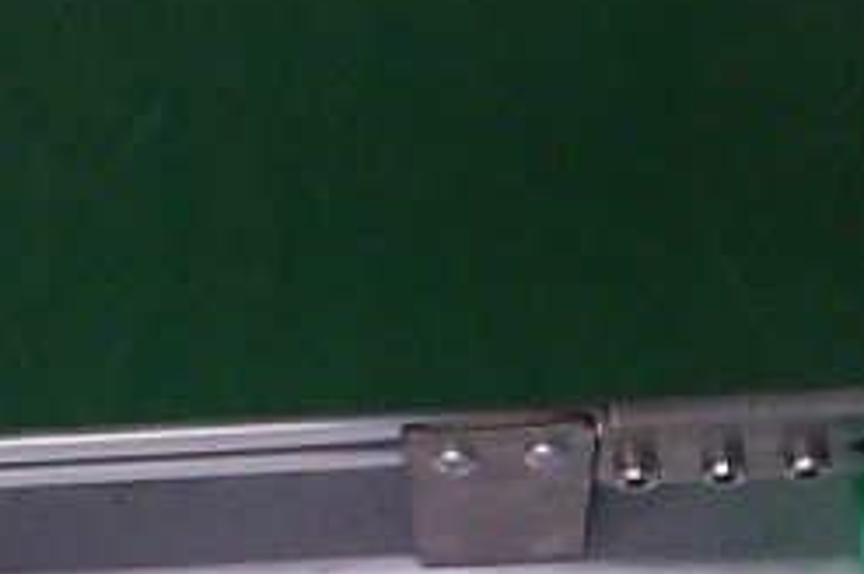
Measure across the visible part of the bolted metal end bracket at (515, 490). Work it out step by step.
Physical size ≈ 3.3 cm
Opposite edges: (407, 490), (592, 490)
Size in the image = 592 - 407 = 185 px
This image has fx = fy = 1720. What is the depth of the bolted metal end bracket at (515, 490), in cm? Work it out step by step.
Distance = focal length × physical size / size in the image = 1720 × 3.3 / 185 = 30.7 cm
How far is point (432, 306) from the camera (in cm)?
29.9
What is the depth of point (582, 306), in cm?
29.6
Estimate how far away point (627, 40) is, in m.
0.315
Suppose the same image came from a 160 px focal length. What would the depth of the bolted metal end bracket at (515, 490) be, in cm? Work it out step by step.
Distance = focal length × physical size / size in the image = 160 × 3.3 / 185 = 2.9 cm
